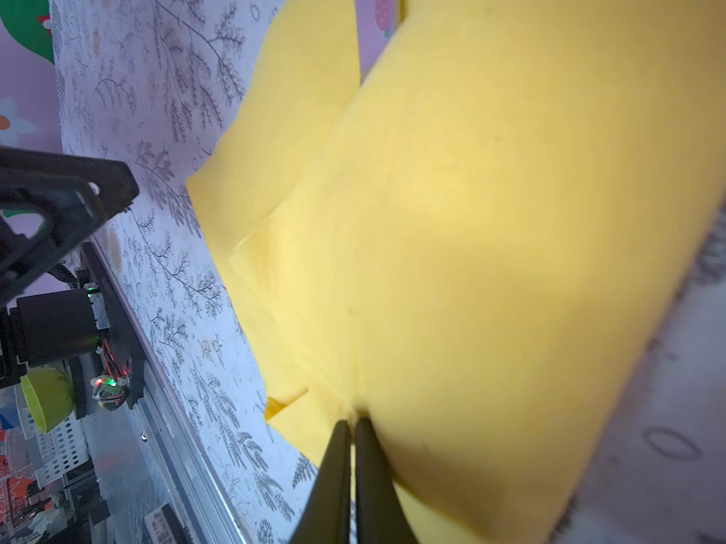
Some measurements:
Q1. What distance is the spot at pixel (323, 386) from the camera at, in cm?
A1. 10.1 cm

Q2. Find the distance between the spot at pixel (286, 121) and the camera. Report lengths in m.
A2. 0.099 m

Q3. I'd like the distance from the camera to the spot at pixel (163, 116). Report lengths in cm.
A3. 16.9 cm

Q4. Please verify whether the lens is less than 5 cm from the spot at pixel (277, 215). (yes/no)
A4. no

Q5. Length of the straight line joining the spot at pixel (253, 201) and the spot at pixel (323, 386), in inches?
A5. 2.7 in

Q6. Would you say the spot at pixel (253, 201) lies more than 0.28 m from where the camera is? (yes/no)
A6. no

